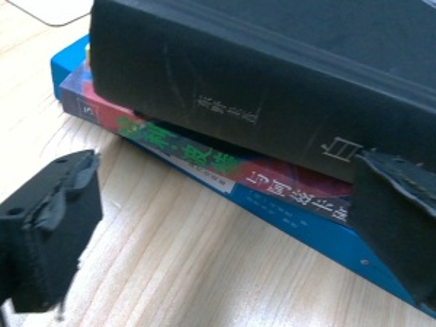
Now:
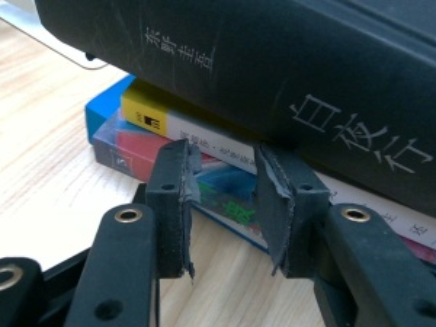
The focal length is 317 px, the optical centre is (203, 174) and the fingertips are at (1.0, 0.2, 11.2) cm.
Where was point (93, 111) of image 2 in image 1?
[59, 64]
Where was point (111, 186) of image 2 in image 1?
[78, 138]
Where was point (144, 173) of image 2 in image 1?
[111, 122]
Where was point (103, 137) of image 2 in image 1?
[70, 86]
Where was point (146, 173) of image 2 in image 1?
[113, 123]
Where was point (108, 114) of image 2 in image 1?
[73, 66]
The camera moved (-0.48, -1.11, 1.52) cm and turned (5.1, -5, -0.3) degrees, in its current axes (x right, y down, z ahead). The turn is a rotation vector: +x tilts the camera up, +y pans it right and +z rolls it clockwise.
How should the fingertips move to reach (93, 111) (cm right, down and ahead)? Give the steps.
Same point in image 1: (59, 64)
Lens distortion: small
Without the rotation = (59, 64) rotated by (-5.1, 5, 0.3) degrees = (95, 97)
Parallax in y = 97 − 111 = -14 px
Pixels from centre = 97 − 174 = -77 px
Depth = (focal length × move down − pixels from centre × move ahead) / parallax = (317 × (-1.11) − (-77) × 1.52) / (-14) = (-351.87 − (-117.04)) / (-14) = -234.83 / (-14) = 16.8 cm
Right of the camera = (x − centre x) × depth / focal length = (93 − 203) × 16.8 / 317 = -5.8 cm
Down from the camera = (y − centre y) × depth / focal length = (111 − 174) × 16.8 / 317 = -3.3 cm
Offset = (right, down, depth) − fingertips = (-5.8, -3.3, 16.8) − (1.0, 0.2, 11.2) = (-6.8, -3.5, 5.6) cm
Would the fingertips close on that exact spot? no
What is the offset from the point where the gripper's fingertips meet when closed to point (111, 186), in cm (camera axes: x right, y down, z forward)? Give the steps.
Same point in image 1: (78, 138)
Lens distortion: small
Without the rotation = (78, 138) rotated by (-5.1, 5, 0.3) degrees = (110, 166)
Parallax in y = 166 − 186 = -20 px
Pixels from centre = 166 − 174 = -8 px
Depth = (focal length × move down − pixels from centre × move ahead) / parallax = (317 × (-1.11) − (-8) × 1.52) / (-20) = (-351.87 − (-12.16)) / (-20) = -339.71 / (-20) = 17.0 cm
Right of the camera = (x − centre x) × depth / focal length = (111 − 203) × 17.0 / 317 = -4.9 cm
Down from the camera = (y − centre y) × depth / focal length = (186 − 174) × 17.0 / 317 = 0.6 cm
Offset = (right, down, depth) − fingertips = (-4.9, 0.6, 17.0) − (1.0, 0.2, 11.2) = (-5.9, 0.4, 5.8) cm
Would the fingertips close on that exact spot? no
